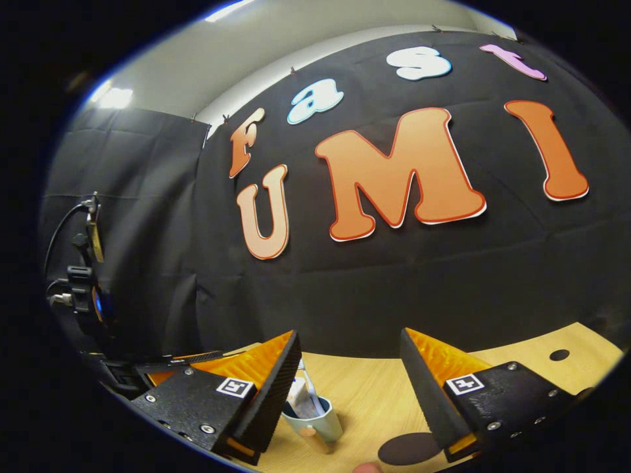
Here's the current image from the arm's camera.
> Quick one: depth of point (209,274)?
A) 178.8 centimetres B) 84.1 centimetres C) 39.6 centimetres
B
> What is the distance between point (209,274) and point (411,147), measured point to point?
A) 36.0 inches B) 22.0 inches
A
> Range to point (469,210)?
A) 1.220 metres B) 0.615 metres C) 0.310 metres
C
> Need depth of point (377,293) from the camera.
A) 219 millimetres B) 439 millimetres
B
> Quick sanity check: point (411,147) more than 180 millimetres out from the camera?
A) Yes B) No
A
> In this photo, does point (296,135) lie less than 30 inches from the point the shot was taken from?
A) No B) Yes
B
